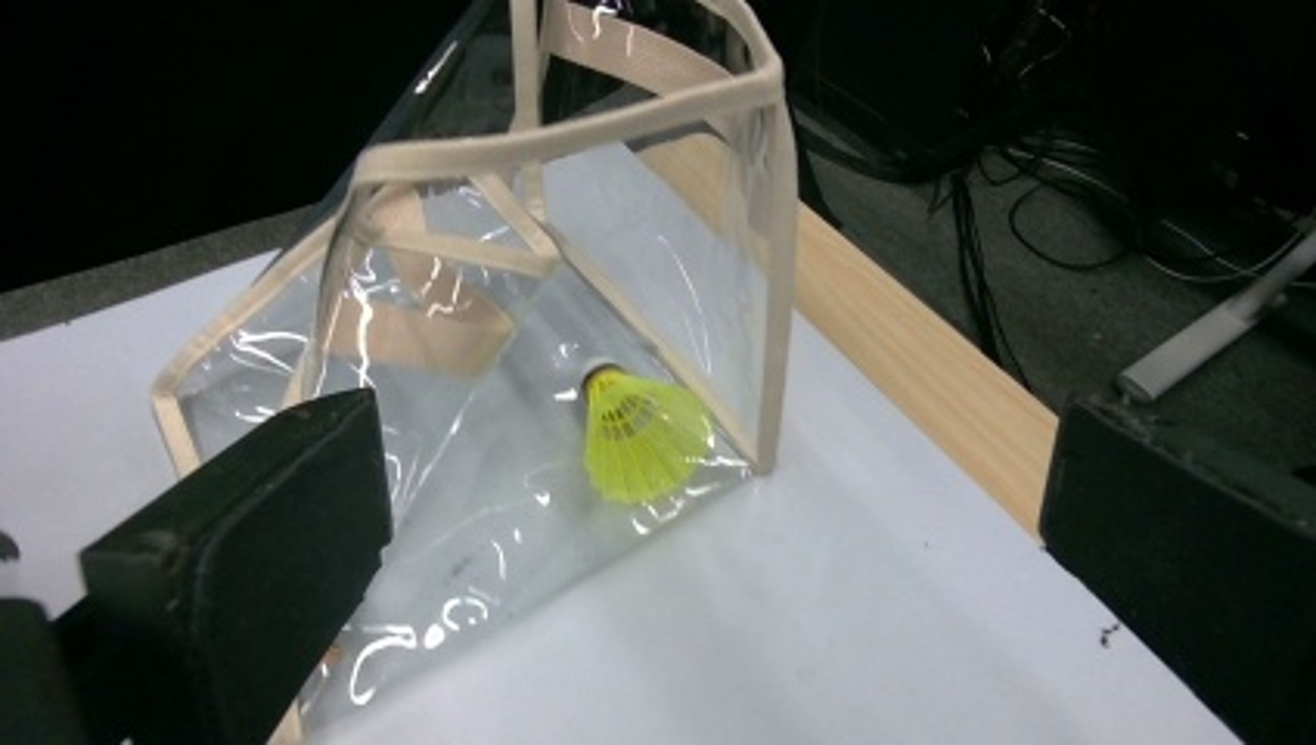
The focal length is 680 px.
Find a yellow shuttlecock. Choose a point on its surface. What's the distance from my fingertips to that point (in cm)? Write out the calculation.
Where the fingertips would meet: pixel (709, 423), depth ~ 11.2 cm
Yellow shuttlecock: pixel (637, 433), depth ~ 33.9 cm
Ahead = object depth - fingertip depth = 33.9 - 11.2 = 22.7 cm
Right of the fingertips ~ -1.8 cm
Down from the fingertips ~ 2.2 cm
Distance = sqrt(ahead**2 + right**2 + down**2) = sqrt(22.7**2 + (-1.8)**2 + 2.2**2) = 22.9 cm
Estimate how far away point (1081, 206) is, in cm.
156.4
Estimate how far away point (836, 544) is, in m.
0.332
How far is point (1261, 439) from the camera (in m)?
1.186
